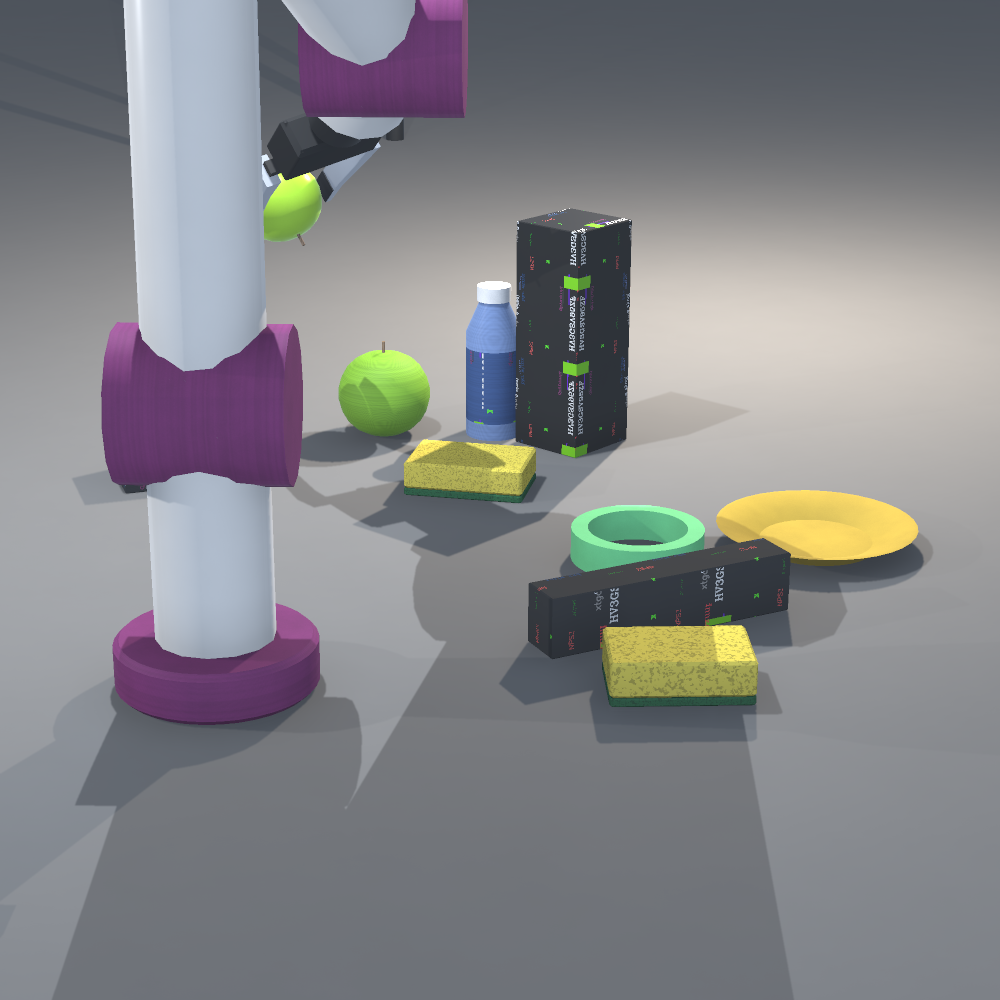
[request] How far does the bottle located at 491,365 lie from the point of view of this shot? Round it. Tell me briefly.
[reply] About 6 ft.
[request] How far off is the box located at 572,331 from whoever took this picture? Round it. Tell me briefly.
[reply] Maybe 6 ft.
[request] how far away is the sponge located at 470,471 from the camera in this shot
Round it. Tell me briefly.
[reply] About 6 ft from the camera.
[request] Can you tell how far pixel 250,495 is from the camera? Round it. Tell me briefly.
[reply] 4 ft or so.
